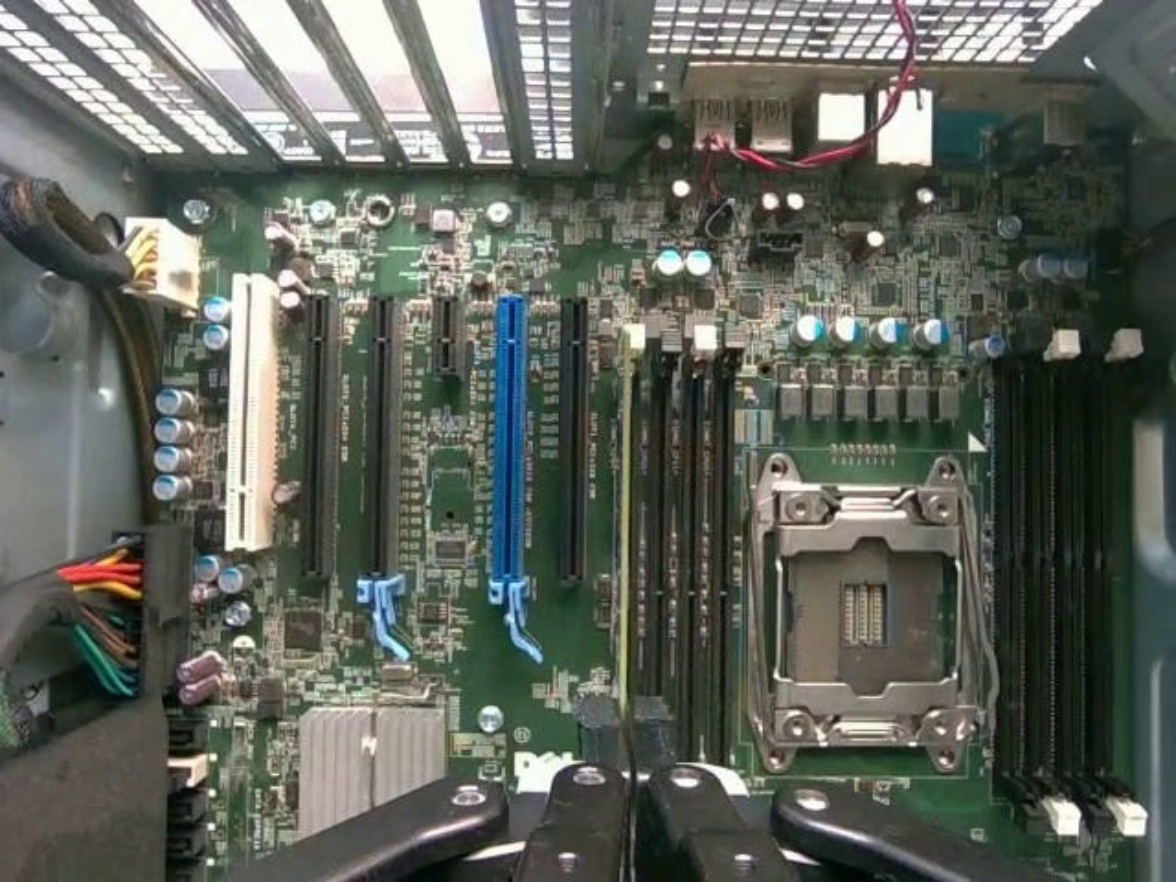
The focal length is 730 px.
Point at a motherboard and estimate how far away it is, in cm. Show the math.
Pixel: (688, 441)
Edges: (168, 511), (1121, 511)
Apparent span = 1121 - 168 = 953 px
Physical span: about 31.5 cm
Depth = focal length * physical span / apparent span = 730 * 31.5 / 953 = 24.1 cm
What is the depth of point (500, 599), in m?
0.221
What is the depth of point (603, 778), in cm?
11.0
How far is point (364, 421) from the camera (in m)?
0.236
